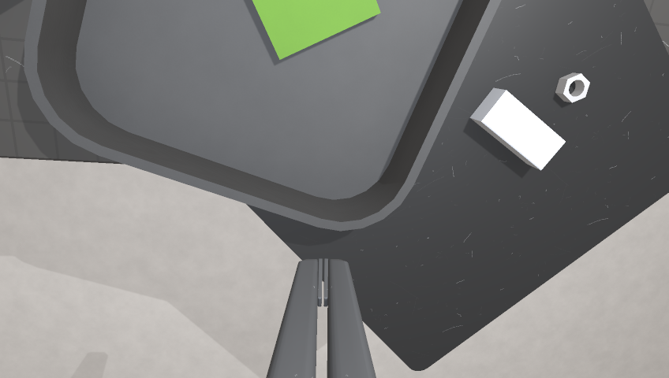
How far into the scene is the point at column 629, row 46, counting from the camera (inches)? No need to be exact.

Around 13 in.

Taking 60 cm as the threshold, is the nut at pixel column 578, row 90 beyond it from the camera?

no

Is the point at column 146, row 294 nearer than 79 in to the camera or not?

yes

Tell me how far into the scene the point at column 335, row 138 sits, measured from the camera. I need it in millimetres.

Somewhere near 314 mm.

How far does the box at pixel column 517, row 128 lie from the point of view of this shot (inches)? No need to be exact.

Looks like 12 in.

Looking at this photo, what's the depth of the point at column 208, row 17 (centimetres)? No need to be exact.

The camera is 28 cm from the point at column 208, row 17.

